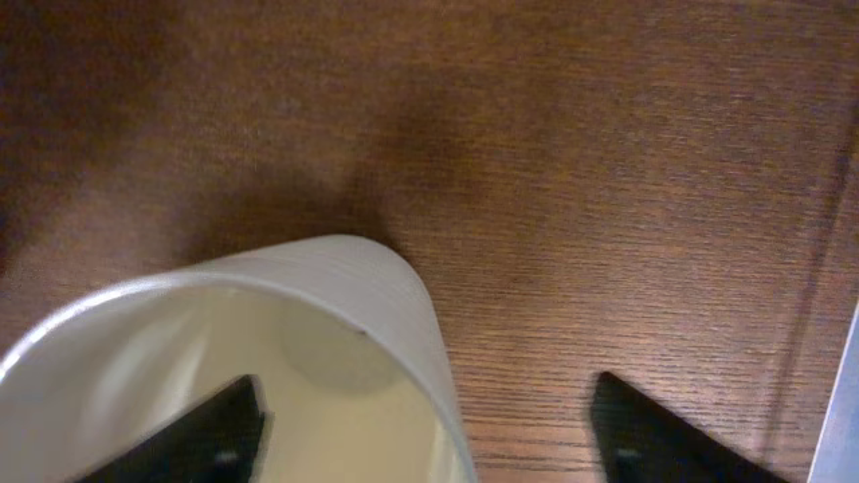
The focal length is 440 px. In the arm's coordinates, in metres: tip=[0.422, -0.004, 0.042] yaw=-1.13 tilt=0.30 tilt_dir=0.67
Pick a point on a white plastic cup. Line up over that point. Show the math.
White plastic cup: pixel (73, 368)
Spot straight below the gripper: (437, 319)
Gap right in the image ~ -0.057 m
Gap up in the image ~ 0.016 m (measured parallel to the ground, though from here the point appears below the landing spot)
Image right, in the arm's axes = (cos(yaw), sin(yaw)) = (cos(-1.13), sin(-1.13)) = (0.427, -0.904)
Image up, in the arm's axes = (-sin(yaw), cos(yaw)) = (0.904, 0.427)
Move = gap right * image right + gap up * image up = -0.057 * (0.427, -0.904) + 0.016 * (0.904, 0.427) = (-0.010, 0.058) m
Goal = tip + move = (0.422, -0.004) + (-0.010, 0.058) = (0.412, 0.054) m
Length of the move = sqrt((-0.010)**2 + 0.058**2) = 0.059 m
Lined up before moving (within 0.02 m)? 0.059 >= 0.02, so no
